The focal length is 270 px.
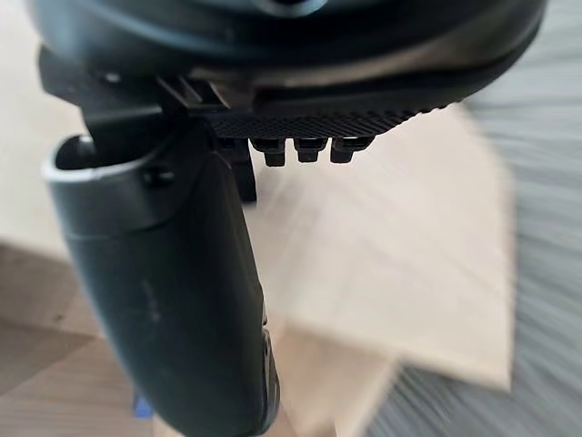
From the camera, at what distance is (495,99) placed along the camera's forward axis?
0.745 metres

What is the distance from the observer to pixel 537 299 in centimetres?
52.5

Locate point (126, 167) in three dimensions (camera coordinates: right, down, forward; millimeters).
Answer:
(-24, -8, 40)

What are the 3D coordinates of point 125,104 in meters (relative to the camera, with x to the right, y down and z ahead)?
(-0.027, -0.019, 0.044)

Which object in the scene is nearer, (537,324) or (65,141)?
(65,141)

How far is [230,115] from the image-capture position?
0.058m

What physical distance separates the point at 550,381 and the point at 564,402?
34mm

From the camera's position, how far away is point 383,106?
5.7cm

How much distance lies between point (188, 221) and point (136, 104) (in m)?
0.020

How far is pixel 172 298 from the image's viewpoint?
0.047 meters

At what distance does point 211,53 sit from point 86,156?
0.082ft

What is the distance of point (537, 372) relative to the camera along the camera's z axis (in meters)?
0.484

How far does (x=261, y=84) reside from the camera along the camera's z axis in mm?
48

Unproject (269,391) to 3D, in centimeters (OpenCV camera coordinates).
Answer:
(-0.8, 4.9, 8.0)

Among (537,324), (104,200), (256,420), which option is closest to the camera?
(104,200)

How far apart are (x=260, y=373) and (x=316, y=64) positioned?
7.1cm

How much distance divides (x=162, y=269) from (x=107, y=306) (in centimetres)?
1.2

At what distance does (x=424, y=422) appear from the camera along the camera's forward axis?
23.09 inches

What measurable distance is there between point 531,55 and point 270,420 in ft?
3.318

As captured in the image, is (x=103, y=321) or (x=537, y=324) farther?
(x=537, y=324)

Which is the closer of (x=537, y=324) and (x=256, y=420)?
(x=256, y=420)

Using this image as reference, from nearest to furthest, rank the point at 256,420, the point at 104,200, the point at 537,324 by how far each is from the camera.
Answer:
the point at 104,200 → the point at 256,420 → the point at 537,324

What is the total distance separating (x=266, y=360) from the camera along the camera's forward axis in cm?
8.0
